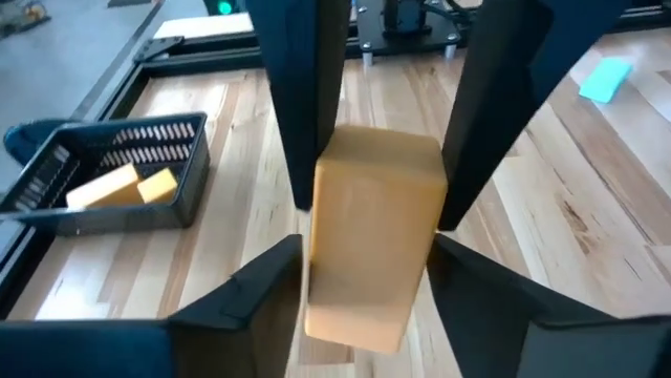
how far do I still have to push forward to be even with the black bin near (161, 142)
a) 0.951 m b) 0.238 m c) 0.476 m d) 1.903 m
b) 0.238 m
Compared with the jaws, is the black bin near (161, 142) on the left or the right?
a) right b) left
b) left
